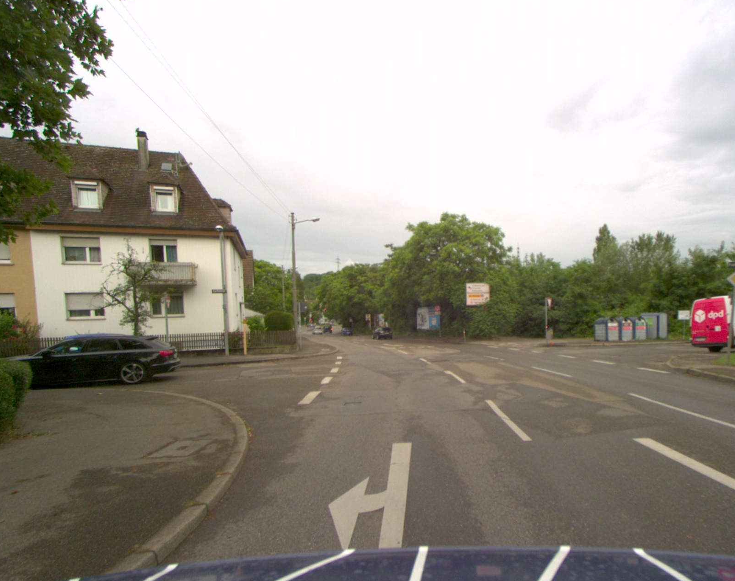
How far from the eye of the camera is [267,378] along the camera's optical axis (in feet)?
46.9

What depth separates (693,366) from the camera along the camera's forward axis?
13.1 meters

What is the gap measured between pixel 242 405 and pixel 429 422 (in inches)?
183

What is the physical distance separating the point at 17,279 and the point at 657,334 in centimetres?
3766

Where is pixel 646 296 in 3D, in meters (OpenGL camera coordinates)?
(25.99, -0.43, -35.66)

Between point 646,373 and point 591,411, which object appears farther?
point 646,373

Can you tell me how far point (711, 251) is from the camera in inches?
1181

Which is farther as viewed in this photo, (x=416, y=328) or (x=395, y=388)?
(x=416, y=328)

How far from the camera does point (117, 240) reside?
24.4 meters

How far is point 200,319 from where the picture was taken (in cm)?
2495

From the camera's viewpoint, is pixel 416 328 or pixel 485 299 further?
pixel 416 328

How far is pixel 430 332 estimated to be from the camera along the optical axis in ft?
149

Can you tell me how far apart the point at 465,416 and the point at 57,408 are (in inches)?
329

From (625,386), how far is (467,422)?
5743 mm

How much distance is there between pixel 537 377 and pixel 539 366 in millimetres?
3067

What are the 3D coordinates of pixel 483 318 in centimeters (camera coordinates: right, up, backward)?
(963, -225, -3281)

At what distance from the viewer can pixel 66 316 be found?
23.8 m

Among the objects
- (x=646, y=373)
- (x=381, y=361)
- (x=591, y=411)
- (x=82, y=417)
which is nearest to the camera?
(x=591, y=411)

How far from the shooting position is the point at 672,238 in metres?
35.3

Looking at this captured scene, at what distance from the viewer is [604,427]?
6.07m

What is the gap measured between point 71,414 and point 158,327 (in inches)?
660

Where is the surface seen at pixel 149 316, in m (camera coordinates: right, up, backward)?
(-10.44, -1.41, -22.33)

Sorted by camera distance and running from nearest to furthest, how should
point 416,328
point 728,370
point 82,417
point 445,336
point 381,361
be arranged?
point 82,417
point 728,370
point 381,361
point 445,336
point 416,328
